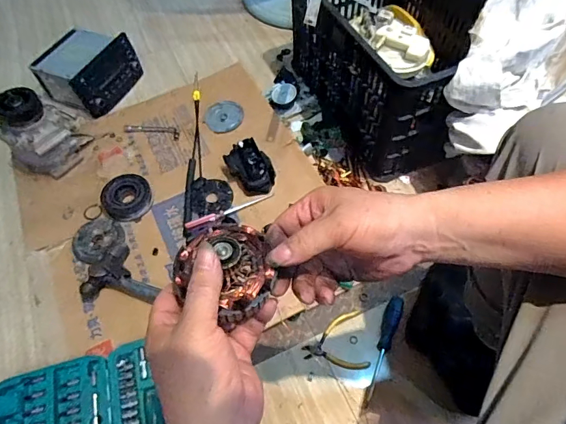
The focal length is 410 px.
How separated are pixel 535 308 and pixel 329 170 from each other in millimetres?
626

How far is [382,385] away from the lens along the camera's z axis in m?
0.708

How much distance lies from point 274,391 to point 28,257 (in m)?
0.593

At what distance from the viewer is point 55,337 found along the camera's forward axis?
0.775 meters

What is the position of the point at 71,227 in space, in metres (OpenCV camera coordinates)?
(-0.470, 0.035, 0.908)

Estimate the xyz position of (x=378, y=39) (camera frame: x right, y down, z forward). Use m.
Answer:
(0.184, -0.334, 0.791)

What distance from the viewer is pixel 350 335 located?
0.748m

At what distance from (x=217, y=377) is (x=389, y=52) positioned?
28.35 inches

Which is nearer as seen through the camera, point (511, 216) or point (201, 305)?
point (201, 305)

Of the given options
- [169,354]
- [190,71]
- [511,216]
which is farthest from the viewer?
[190,71]

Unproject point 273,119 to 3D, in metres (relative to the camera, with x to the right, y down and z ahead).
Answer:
(-0.023, -0.238, 1.048)

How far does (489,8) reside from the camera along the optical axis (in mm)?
814

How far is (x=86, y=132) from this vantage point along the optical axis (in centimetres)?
104.1

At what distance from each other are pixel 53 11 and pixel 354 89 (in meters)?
1.086

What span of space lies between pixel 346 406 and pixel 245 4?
1.213m

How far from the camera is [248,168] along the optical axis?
0.887m

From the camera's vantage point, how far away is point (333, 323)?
29.85 inches

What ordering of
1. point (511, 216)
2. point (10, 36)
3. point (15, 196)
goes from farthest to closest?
point (10, 36) > point (15, 196) > point (511, 216)

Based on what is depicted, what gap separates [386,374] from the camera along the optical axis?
717 mm

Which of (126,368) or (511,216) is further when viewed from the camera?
(126,368)

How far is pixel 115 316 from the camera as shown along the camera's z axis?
780 millimetres

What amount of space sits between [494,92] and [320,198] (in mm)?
529
